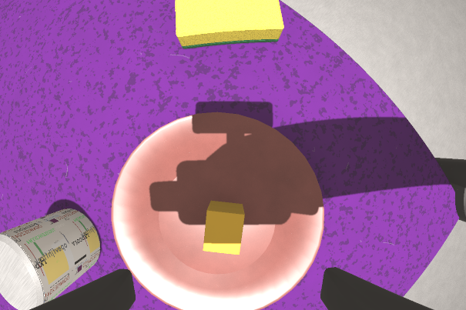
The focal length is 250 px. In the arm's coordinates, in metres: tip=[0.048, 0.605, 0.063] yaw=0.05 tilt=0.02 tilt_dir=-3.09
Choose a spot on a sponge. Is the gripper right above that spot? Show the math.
Sponge: at (227, 20)
Spot straight below the gripper: (229, 228)
Error right in the image: about 0.001 m
Error up in the image: about 0.178 m
Image right, in the arm's axes = (cos(yaw), sin(yaw)) = (cos(0.05), sin(0.05)) = (0.999, 0.050)
Image up, in the arm's axes = (-sin(yaw), cos(yaw)) = (-0.050, 0.999)
Move = error right * image right + error up * image up = 0.001 * (0.999, 0.050) + 0.178 * (-0.050, 0.999) = (-0.008, 0.178) m
New position = tip + move = (0.048, 0.605) + (-0.008, 0.178) = (0.040, 0.783) m
Length of the move = sqrt((-0.008)^2 + 0.178^2) = 0.178 m
Lined up (within 0.02 m)? 0.178 >= 0.02, so no
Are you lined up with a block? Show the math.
Block: at (223, 228)
Spot straight below the gripper: (229, 228)
Error right in the image: about -0.004 m
Error up in the image: about 0.000 m
Image right, in the arm's axes = (cos(yaw), sin(yaw)) = (cos(0.05), sin(0.05)) = (0.999, 0.050)
Image up, in the arm's axes = (-sin(yaw), cos(yaw)) = (-0.050, 0.999)
Move = error right * image right + error up * image up = -0.004 * (0.999, 0.050) + 0.000 * (-0.050, 0.999) = (-0.004, 0.000) m
New position = tip + move = (0.048, 0.605) + (-0.004, 0.000) = (0.044, 0.605) m
Length of the move = sqrt((-0.004)^2 + 0.000^2) = 0.004 m
Lined up (within 0.02 m)? 0.004 < 0.02, so yes
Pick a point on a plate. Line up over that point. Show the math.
Plate: at (181, 198)
Spot straight below the gripper: (229, 228)
Error right in the image: about -0.045 m
Error up in the image: about 0.016 m
Image right, in the arm's axes = (cos(yaw), sin(yaw)) = (cos(0.05), sin(0.05)) = (0.999, 0.050)
Image up, in the arm's axes = (-sin(yaw), cos(yaw)) = (-0.050, 0.999)
Move = error right * image right + error up * image up = -0.045 * (0.999, 0.050) + 0.016 * (-0.050, 0.999) = (-0.046, 0.014) m
New position = tip + move = (0.048, 0.605) + (-0.046, 0.014) = (0.002, 0.619) m
Length of the move = sqrt((-0.046)^2 + 0.014^2) = 0.048 m
Lined up before moving (within 0.02 m)? 0.048 >= 0.02, so no
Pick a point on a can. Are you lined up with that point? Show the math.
Can: at (42, 257)
Spot straight below the gripper: (229, 228)
Error right in the image: about -0.146 m
Error up in the image: about -0.016 m
Image right, in the arm's axes = (cos(yaw), sin(yaw)) = (cos(0.05), sin(0.05)) = (0.999, 0.050)
Image up, in the arm's axes = (-sin(yaw), cos(yaw)) = (-0.050, 0.999)
Move = error right * image right + error up * image up = -0.146 * (0.999, 0.050) + (-0.016) * (-0.050, 0.999) = (-0.145, -0.023) m
New position = tip + move = (0.048, 0.605) + (-0.145, -0.023) = (-0.097, 0.582) m
Length of the move = sqrt((-0.145)^2 + (-0.023)^2) = 0.147 m
Lined up (within 0.02 m)? 0.147 >= 0.02, so no
